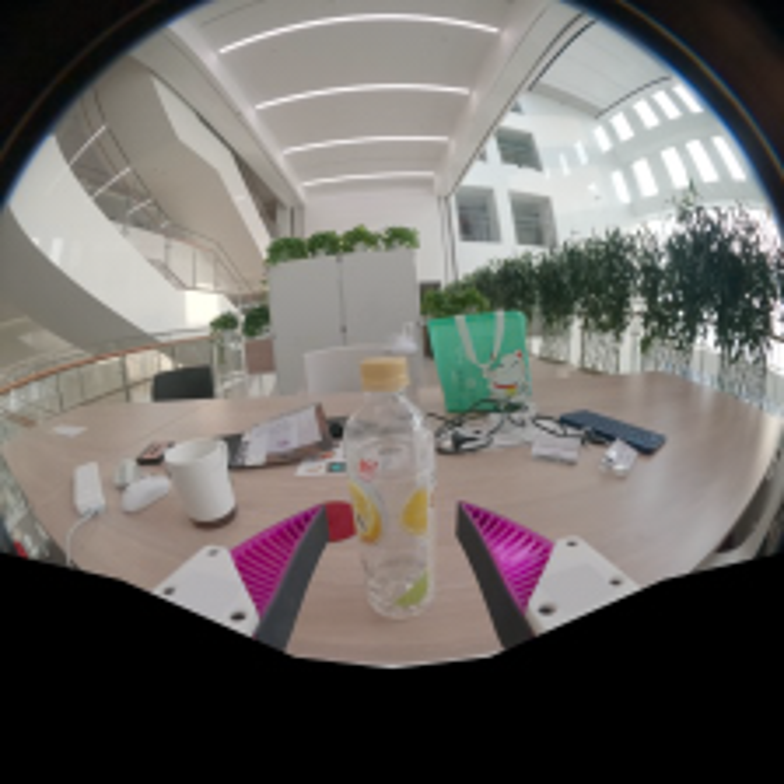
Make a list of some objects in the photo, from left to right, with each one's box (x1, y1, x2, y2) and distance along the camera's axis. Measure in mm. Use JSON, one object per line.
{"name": "black chair", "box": [150, 364, 214, 402], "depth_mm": 1475}
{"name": "white cup", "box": [164, 438, 234, 528], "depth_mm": 317}
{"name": "green potted plant", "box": [210, 312, 242, 364], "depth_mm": 3196}
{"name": "clipboard with paper", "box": [224, 402, 332, 469], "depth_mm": 622}
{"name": "green potted plant", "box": [242, 304, 270, 340], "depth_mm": 3257}
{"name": "green potted plant", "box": [266, 238, 308, 266], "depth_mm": 2981}
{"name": "white chair", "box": [304, 343, 388, 396], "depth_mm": 1201}
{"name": "green potted plant", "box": [308, 231, 340, 256], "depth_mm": 3034}
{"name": "red round object", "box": [326, 500, 354, 542], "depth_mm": 378}
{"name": "green potted plant", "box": [340, 224, 382, 252], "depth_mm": 3038}
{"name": "clear plastic bottle", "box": [343, 357, 434, 620], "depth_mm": 187}
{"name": "green potted plant", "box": [382, 228, 420, 248], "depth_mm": 3071}
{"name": "green potted plant", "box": [424, 284, 490, 318], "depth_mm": 3158}
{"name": "green shopping bag", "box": [427, 312, 532, 413], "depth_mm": 746}
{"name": "green potted plant", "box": [536, 242, 581, 360], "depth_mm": 3120}

